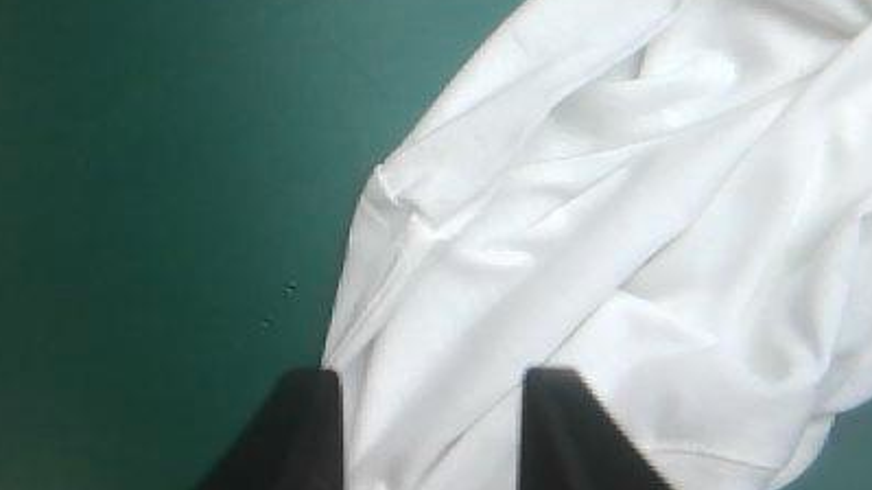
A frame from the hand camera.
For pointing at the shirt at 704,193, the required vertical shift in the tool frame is down.
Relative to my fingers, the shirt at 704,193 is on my right.
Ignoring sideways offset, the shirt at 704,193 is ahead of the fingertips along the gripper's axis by 9.0 inches.
